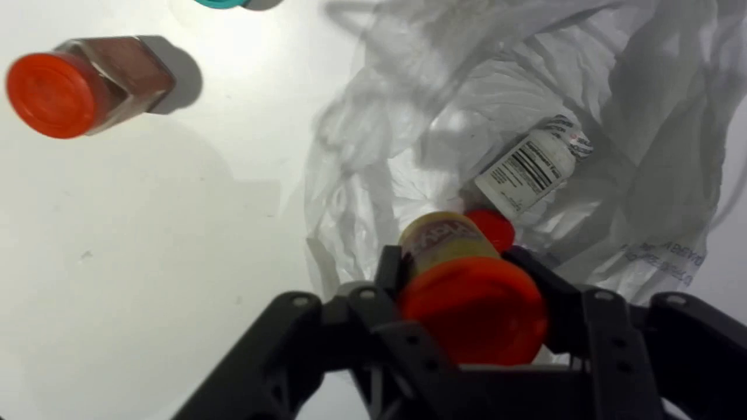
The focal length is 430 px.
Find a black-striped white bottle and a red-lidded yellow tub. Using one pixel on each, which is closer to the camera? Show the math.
Black-striped white bottle: at (529, 169), depth: about 32.4 cm
Red-lidded yellow tub: at (469, 291), depth: about 12.8 cm
Depths: 12.8 < 32.4
Closer to the camera: red-lidded yellow tub
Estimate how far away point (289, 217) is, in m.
0.373
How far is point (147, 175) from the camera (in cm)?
34.9
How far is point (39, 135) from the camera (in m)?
0.331
